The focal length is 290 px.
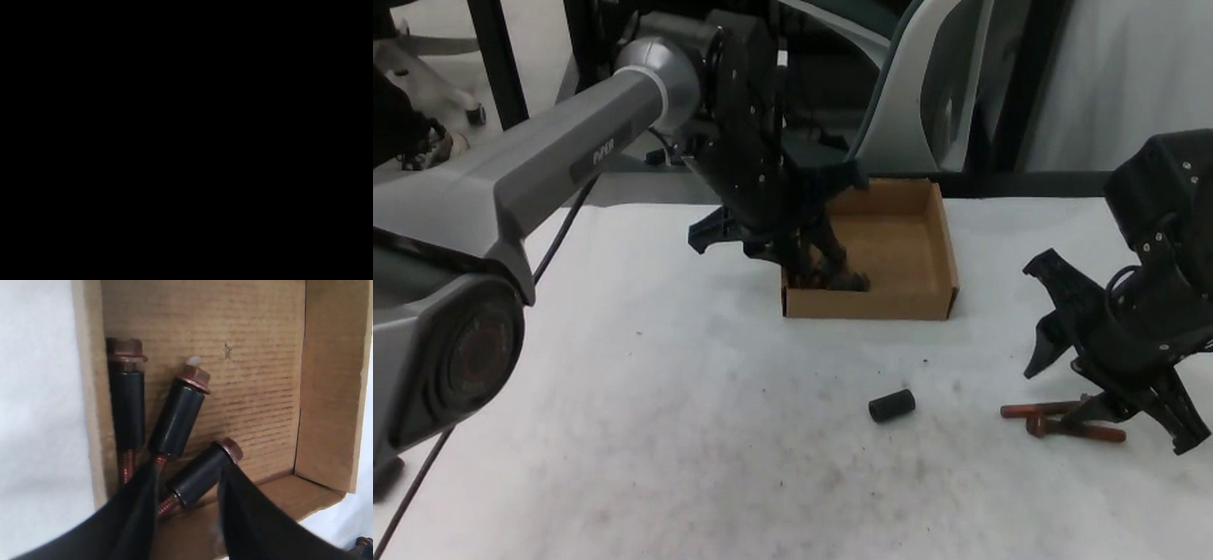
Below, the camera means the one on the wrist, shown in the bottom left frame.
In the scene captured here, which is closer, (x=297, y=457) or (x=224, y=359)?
(x=224, y=359)

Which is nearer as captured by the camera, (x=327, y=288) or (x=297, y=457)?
(x=327, y=288)

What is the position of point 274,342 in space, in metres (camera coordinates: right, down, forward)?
(0.056, -0.042, 0.186)

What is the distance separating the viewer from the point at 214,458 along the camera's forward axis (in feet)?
0.534

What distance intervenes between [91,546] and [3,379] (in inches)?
3.41

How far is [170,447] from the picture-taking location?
0.465ft

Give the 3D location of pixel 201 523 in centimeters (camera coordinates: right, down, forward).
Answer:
(0.8, 6.4, 16.2)

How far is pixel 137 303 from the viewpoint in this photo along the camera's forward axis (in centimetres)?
13.7

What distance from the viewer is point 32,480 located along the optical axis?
0.128m

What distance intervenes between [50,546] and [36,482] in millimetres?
77

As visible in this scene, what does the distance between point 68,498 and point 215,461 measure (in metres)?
0.077

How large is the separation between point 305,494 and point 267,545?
0.435ft

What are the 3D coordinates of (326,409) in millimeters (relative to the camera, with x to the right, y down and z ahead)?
(91, 1, 189)

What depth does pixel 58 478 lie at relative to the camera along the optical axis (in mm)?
134

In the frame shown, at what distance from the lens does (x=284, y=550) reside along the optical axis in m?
0.063

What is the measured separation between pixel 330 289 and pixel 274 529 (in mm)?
159

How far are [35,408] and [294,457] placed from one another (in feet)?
0.564

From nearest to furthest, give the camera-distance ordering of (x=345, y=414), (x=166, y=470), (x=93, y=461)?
1. (x=93, y=461)
2. (x=166, y=470)
3. (x=345, y=414)

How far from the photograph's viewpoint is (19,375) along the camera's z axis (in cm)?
11.9

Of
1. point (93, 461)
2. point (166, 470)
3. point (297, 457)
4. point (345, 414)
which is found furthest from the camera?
point (297, 457)

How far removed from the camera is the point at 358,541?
0.291 meters

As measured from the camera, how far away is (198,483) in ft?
0.513

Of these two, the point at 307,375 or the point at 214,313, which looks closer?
the point at 214,313
